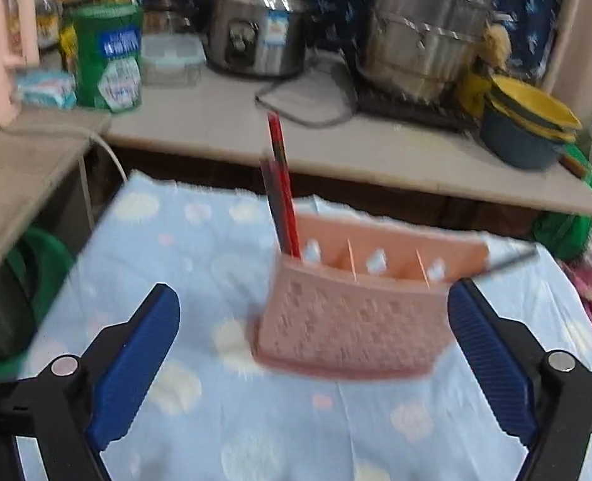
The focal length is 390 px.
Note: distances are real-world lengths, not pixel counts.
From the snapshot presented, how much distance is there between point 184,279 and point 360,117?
0.531 m

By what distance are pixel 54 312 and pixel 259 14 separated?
26.46 inches

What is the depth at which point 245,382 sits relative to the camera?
0.331m

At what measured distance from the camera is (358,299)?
278mm

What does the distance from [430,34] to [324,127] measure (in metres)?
0.281

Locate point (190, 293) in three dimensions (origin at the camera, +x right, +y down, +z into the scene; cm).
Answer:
(-10.8, 5.7, 39.0)

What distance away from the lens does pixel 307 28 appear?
2.582 feet

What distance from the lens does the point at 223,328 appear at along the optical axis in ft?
1.210

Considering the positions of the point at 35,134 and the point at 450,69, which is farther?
the point at 450,69

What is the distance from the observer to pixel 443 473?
0.286m

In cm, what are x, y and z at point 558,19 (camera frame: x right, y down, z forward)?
(77.6, -61.1, 79.8)

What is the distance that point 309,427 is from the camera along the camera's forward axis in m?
0.309

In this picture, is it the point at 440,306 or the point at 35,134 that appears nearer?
the point at 440,306

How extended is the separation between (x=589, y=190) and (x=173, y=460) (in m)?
0.966

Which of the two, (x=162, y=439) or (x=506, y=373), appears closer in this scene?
(x=506, y=373)

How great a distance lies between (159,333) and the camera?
0.106m

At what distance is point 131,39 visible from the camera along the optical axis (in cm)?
53.1

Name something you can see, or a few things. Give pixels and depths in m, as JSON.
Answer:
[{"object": "counter", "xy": [246, 121], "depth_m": 0.661}, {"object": "blue cloud-print cloth", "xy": [284, 461], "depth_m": 0.283}, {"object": "utensil holder", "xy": [360, 316], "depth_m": 0.291}, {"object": "stacked steamer pot", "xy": [429, 27], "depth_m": 0.626}, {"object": "steel rice cooker", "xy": [259, 21], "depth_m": 0.703}]
